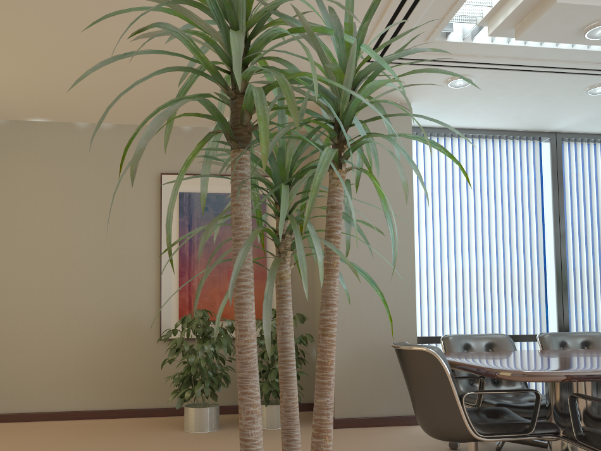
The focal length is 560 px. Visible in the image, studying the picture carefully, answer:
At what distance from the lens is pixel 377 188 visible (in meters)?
1.40

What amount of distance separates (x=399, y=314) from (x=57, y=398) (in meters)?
3.48

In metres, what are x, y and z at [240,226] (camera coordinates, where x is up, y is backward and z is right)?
(0.00, -1.25, -0.13)

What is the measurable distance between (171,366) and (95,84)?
110 inches

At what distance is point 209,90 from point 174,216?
1.43m

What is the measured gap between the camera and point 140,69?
4.69 metres

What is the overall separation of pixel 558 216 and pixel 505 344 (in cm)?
243

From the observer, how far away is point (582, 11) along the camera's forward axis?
3546 mm

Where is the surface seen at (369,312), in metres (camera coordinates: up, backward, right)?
(-0.81, -5.10, 0.63)

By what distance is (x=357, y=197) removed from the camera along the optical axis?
17.2 ft

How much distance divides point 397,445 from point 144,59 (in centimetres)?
362

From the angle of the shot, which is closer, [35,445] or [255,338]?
[255,338]

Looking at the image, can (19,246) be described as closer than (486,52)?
No

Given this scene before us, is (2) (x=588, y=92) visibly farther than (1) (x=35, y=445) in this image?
Yes

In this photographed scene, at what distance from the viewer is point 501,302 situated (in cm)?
612

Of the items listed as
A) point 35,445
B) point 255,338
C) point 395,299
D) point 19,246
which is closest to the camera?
point 255,338

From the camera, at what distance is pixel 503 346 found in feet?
14.6

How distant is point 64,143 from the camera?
5840 mm

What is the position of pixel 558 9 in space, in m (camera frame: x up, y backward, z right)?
(1.30, -3.53, 1.56)

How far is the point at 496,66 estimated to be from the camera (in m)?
4.69

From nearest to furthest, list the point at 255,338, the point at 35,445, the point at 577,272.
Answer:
the point at 255,338 < the point at 35,445 < the point at 577,272

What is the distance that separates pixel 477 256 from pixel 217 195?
115 inches

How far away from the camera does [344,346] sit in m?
5.02
